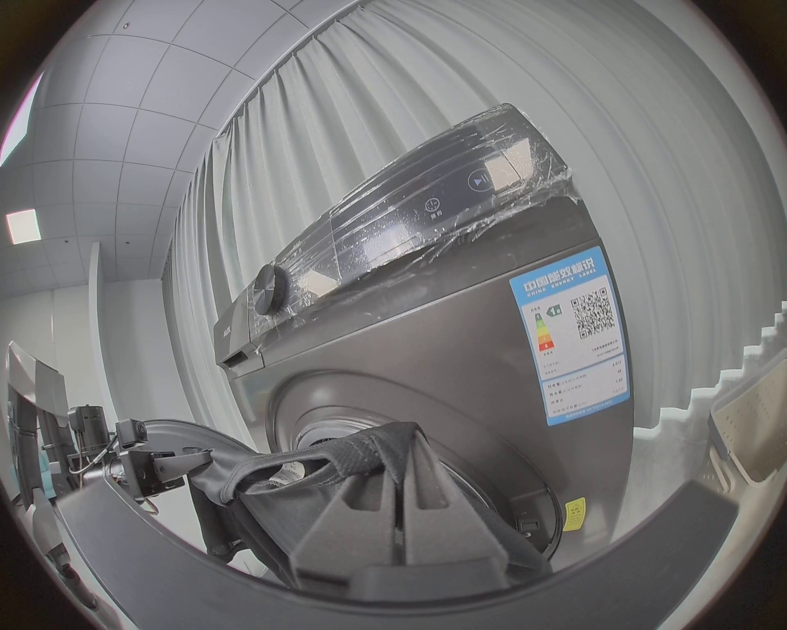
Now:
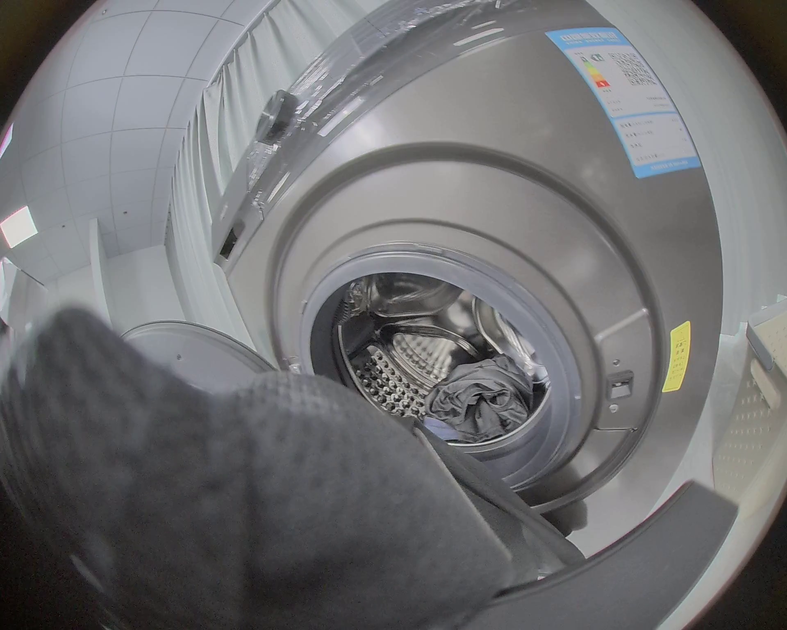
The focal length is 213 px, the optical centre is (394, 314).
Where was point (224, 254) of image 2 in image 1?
[228, 364]
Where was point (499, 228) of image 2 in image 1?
[439, 435]
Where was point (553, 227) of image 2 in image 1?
[475, 442]
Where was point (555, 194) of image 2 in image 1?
[477, 425]
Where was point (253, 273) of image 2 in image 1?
[255, 394]
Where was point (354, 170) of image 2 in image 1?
[336, 369]
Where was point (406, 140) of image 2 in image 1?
[373, 367]
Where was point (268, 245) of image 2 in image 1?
[269, 385]
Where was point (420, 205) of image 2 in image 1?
[385, 408]
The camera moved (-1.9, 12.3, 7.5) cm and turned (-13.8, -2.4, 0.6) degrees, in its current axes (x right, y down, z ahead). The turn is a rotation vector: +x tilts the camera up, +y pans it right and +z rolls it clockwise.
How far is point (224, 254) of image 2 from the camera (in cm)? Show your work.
In image 1: (228, 364)
Lens distortion: too large to triangulate
Estimated depth: about 30.5 cm
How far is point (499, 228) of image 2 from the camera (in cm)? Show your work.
In image 1: (439, 435)
Lens distortion: too large to triangulate
Estimated depth: about 12.6 cm
